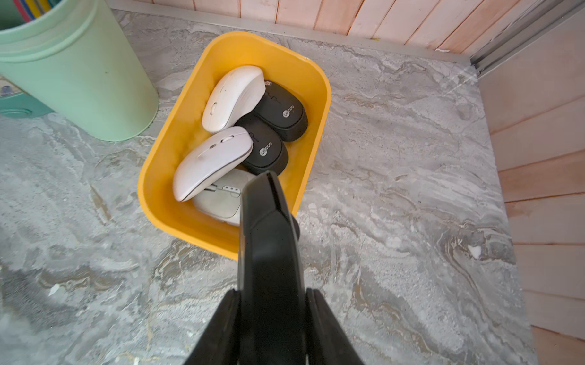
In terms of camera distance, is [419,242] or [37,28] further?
[419,242]

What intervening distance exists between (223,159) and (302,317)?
18.7 centimetres

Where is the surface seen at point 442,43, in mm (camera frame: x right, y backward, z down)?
(291, -444, -255)

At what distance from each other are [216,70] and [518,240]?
563 mm

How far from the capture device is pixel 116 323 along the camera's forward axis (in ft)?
0.741

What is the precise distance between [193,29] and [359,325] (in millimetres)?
466

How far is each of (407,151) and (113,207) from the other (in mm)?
429

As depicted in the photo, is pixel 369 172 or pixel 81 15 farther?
pixel 369 172

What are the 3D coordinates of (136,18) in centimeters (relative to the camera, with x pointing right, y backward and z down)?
(-24.1, -30.7, -23.6)

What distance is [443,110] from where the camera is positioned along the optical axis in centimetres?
40.2

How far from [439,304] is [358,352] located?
0.134m

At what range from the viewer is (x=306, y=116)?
0.306 m

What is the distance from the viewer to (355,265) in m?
0.304

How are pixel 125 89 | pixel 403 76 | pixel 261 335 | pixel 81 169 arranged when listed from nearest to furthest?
1. pixel 261 335
2. pixel 125 89
3. pixel 81 169
4. pixel 403 76

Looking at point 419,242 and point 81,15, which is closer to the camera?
point 81,15

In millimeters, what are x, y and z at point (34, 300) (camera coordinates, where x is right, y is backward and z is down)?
(-280, -212, 120)

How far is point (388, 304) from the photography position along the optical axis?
0.995 feet

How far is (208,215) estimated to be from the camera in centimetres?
24.3

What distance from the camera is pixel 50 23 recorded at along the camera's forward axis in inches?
5.16

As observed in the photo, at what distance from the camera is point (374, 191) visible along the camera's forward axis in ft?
1.099

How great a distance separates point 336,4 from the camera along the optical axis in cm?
36.3

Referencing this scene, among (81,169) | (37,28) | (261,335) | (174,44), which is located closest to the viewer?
(261,335)

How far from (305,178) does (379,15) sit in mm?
334
